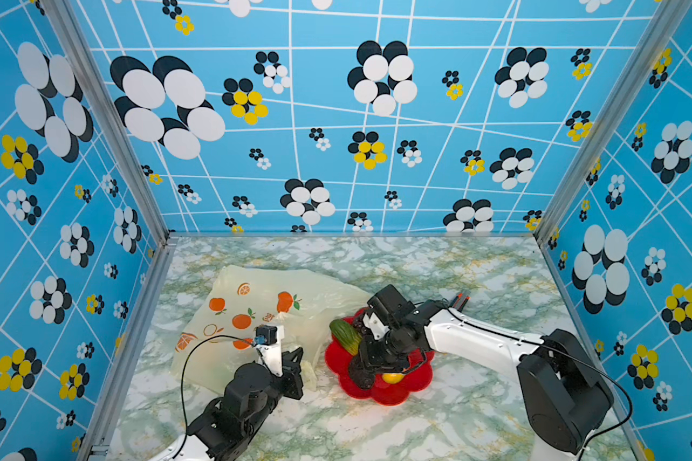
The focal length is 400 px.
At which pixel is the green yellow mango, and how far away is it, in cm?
(344, 333), 92.4 cm
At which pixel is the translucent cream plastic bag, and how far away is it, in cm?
(223, 307), 99.7 cm
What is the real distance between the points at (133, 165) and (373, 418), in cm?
87.9
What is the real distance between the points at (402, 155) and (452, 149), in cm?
13.2
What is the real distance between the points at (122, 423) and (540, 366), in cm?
84.0
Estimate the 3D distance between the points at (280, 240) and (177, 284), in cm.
32.5
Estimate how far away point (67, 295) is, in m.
0.842
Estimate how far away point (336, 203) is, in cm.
118.6
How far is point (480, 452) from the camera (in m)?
0.830
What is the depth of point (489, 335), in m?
0.568
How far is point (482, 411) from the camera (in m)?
0.885
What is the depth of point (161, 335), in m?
1.015
